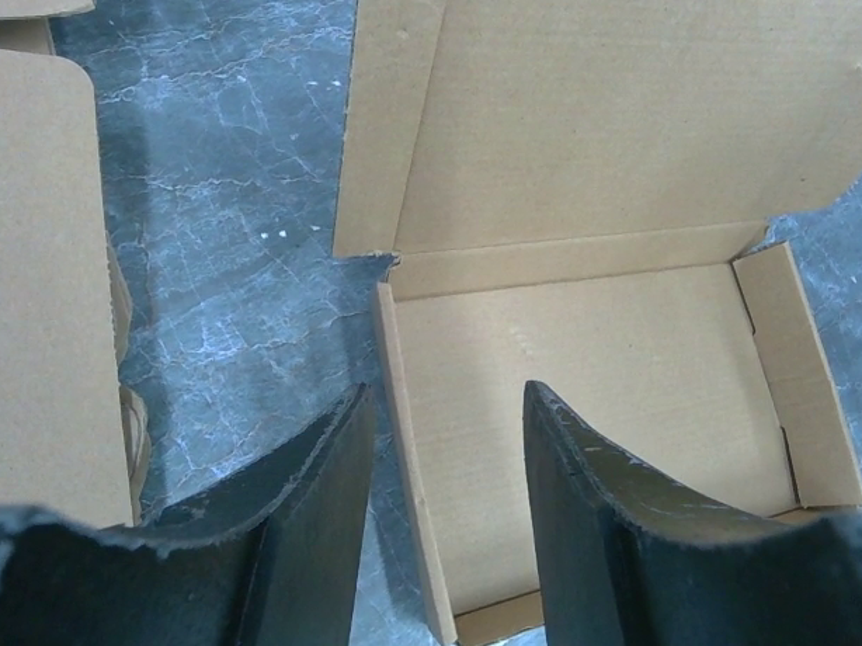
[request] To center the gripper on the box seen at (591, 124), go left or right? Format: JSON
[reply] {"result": "right"}
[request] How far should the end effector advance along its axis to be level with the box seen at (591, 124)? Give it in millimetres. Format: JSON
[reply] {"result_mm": 99}
